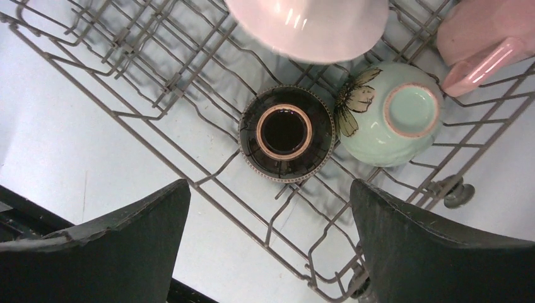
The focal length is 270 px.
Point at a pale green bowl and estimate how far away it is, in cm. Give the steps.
Location: (388, 101)
Edge pixels: (335, 114), (440, 114)
Size in the image = 440 - 335 = 105 px
Real size ≈ 10.1 cm
Distance from the camera = focal length · real size / size in the image = 270 · 10.1 / 105 = 26.0 cm
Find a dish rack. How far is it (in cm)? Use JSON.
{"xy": [160, 58], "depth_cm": 33.5}
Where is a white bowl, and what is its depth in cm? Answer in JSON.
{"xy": [318, 31], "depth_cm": 25.4}
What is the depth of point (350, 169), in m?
0.330
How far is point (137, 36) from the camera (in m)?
0.331
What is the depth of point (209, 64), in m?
0.332
